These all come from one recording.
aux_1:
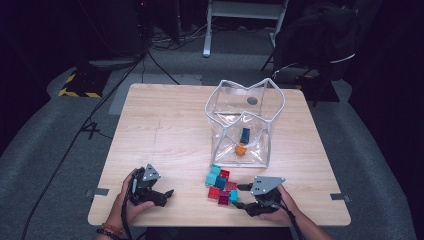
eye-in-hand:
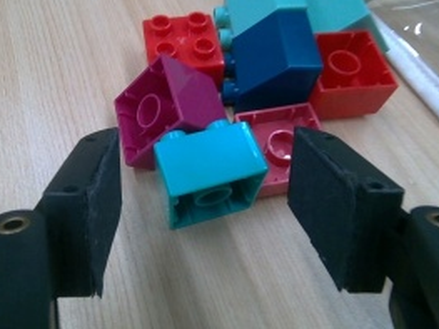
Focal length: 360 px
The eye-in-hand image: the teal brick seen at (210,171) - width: 31 millimeters
